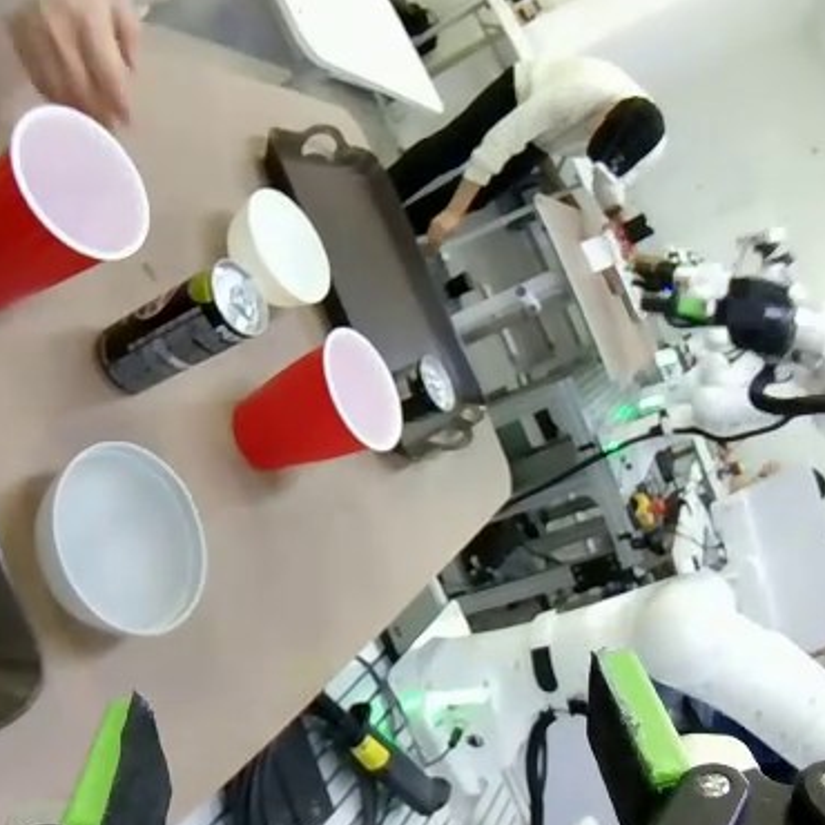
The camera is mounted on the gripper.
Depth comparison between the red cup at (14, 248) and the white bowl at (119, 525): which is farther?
white bowl
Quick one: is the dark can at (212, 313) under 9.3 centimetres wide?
Yes
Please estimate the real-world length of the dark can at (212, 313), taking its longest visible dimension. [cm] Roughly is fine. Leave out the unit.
11
